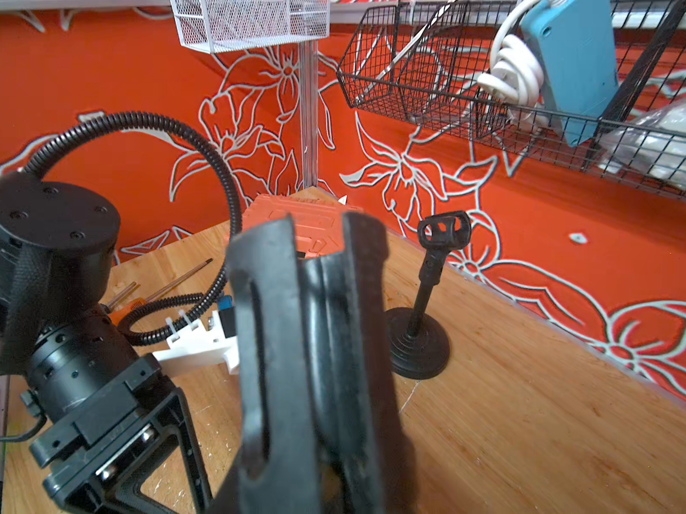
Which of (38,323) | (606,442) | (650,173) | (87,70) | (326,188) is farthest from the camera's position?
(326,188)

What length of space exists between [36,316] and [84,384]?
0.047 m

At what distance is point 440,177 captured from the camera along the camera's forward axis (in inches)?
23.36

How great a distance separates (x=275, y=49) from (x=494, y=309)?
2.265ft

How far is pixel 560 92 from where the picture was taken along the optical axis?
313mm

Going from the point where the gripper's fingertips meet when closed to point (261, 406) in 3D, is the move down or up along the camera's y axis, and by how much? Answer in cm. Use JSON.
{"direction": "up", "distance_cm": 2.1}

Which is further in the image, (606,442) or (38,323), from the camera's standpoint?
(606,442)

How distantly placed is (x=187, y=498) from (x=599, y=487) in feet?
1.475

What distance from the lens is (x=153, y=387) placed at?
0.546 feet

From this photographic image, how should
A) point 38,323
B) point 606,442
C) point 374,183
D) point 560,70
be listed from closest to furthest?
1. point 38,323
2. point 560,70
3. point 606,442
4. point 374,183

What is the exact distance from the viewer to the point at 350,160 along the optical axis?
2.476 ft

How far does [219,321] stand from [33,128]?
526 mm

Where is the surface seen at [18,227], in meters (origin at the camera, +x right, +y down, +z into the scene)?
(-0.167, -0.014, 0.128)

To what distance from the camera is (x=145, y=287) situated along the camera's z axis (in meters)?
0.521

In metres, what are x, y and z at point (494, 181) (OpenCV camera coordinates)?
(0.254, -0.121, 0.526)

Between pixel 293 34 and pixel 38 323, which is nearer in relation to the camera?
pixel 38 323

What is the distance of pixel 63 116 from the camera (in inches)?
17.31

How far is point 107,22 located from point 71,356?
21.62 inches

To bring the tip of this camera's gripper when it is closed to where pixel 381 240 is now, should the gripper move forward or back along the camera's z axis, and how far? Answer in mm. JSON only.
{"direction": "back", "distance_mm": 32}

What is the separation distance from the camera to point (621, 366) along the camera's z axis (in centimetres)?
48.1

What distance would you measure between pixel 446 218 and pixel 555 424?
0.292 meters

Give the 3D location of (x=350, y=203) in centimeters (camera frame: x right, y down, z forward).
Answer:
(1.3, -14.1, 81.6)

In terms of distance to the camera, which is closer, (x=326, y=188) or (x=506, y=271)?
(x=506, y=271)

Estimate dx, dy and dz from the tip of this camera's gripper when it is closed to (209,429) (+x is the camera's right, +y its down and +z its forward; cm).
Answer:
(-16.2, 15.7, 25.8)

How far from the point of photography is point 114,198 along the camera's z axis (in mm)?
547

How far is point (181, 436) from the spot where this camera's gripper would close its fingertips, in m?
0.121

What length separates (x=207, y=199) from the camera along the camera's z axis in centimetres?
69.6
